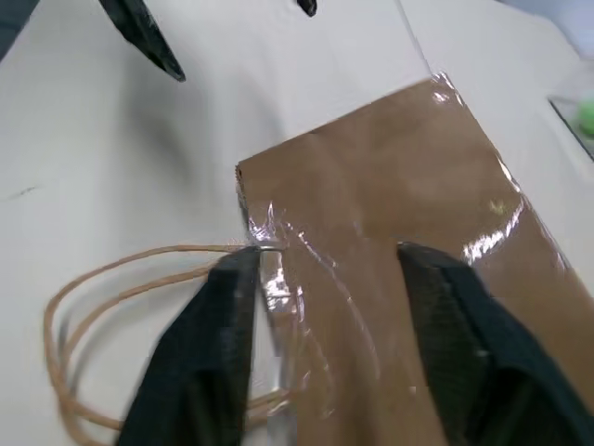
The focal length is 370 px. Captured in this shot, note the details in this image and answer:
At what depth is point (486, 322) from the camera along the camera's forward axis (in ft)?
0.211

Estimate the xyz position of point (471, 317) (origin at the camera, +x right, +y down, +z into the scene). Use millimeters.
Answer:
(32, 17, 65)

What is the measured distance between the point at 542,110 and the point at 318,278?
46.4 cm

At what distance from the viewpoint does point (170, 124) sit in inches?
9.47

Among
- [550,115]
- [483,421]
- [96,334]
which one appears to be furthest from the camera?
[550,115]

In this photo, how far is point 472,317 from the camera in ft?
0.215

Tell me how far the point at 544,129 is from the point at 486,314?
471 millimetres

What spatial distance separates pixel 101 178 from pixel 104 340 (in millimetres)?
92

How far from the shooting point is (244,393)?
75mm

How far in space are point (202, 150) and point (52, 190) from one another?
0.088 metres

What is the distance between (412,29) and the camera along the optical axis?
455 millimetres

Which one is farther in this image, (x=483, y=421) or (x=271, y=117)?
(x=271, y=117)

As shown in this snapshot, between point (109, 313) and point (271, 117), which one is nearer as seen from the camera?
point (109, 313)

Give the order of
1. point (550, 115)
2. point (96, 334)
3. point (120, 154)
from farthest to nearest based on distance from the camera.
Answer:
point (550, 115) > point (120, 154) > point (96, 334)

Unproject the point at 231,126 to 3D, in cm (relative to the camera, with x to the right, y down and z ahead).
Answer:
(-4.2, -6.8, 25.9)

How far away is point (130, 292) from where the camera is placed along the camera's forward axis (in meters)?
0.167

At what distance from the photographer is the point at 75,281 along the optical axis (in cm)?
16.3

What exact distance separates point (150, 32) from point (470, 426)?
19.2cm

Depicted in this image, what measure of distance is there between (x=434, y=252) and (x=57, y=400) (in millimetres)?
147

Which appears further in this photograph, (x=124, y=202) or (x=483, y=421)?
(x=124, y=202)

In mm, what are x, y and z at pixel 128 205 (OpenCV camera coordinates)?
(-88, -9, 198)

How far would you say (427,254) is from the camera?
9.0 cm

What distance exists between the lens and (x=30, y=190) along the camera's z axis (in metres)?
0.184
